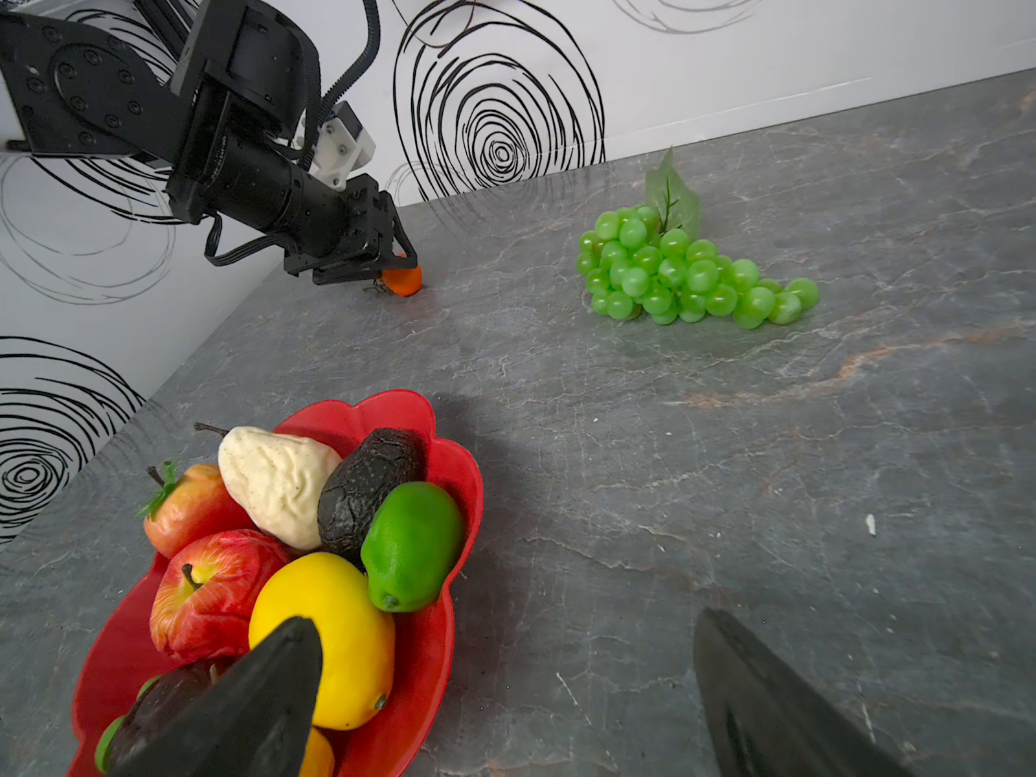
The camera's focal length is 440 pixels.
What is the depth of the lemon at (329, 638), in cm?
21.0
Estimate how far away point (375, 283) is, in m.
0.526
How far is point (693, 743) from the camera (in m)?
0.171
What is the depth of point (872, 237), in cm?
29.2
